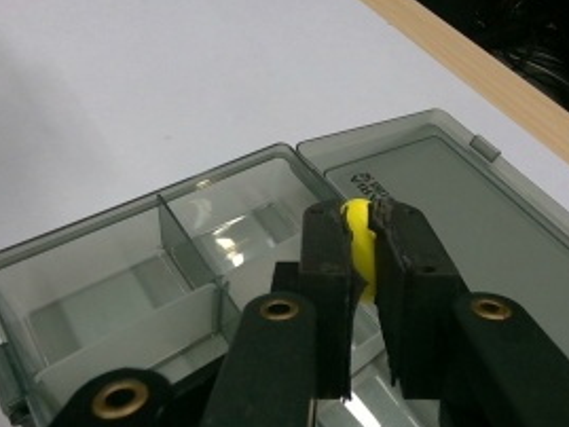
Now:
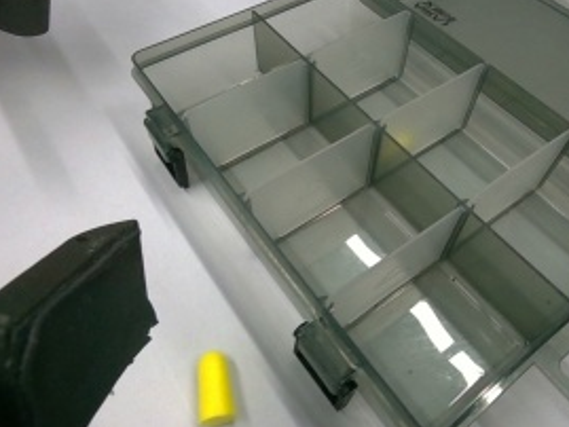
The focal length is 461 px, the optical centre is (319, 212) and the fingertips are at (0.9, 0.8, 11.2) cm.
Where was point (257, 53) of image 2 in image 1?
[161, 232]
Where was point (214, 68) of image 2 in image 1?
[108, 248]
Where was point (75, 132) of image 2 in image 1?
out of view
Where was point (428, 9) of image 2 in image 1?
[359, 179]
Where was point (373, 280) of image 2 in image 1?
out of view
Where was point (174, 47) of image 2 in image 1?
[43, 244]
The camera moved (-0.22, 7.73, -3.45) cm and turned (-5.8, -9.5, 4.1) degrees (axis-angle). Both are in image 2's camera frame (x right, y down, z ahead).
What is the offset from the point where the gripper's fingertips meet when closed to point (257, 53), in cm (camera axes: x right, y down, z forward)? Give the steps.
Match in image 1: (161, 232)
Lens distortion: small
Corrected for the turn = (161, 232) rotated by (5.8, 9.5, -4.1) degrees = (243, 193)
Disparity in y = 193 - 53 = 140 px
Pixels from centre = 193 - 212 = -19 px
Depth = (focal length × move down - pixels from centre × move ahead) / disparity = (461 × 7.73 - (-19) × (-3.45)) / 140 = (3563.53 - 65.55) / 140 = 3497.98 / 140 = 25.0 cm
Right of the camera = (x - centre x) × depth / focal length = (257 - 319) × 25.0 / 461 = -3.4 cm
Down from the camera = (y - centre y) × depth / focal length = (53 - 212) × 25.0 / 461 = -8.6 cm
From the fingertips = (right, down, depth) - fingertips = (-3.4, -8.6, 25.0) - (0.9, 0.8, 11.2) = (-4.3, -9.4, 13.8) cm
Between the fingers? no
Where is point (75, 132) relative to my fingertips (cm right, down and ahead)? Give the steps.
Match in image 1: out of view, so can't triangulate
Depth ≈ 23.4 cm
Right of the camera = (x - centre x) × depth / focal length = (75 - 319) × 23.4 / 461 = -12.4 cm
Down from the camera = (y - centre y) × depth / focal length = (132 - 212) × 23.4 / 461 = -4.1 cm
From the fingertips = (right, down, depth) - fingertips = (-12.4, -4.1, 23.4) - (0.9, 0.8, 11.2) = (-13.3, -4.9, 12.2) cm
Between the fingers? no
